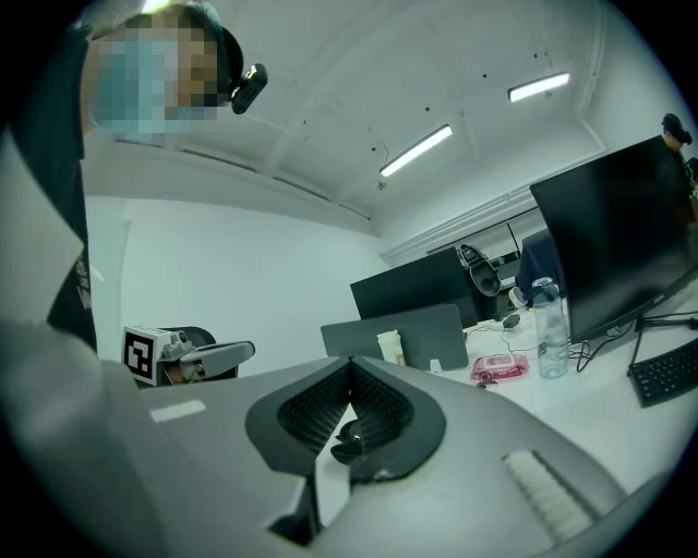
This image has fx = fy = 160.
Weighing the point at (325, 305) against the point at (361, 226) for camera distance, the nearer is the point at (325, 305).
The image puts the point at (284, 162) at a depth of 2.32 m.
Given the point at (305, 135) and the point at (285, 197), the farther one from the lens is the point at (285, 197).
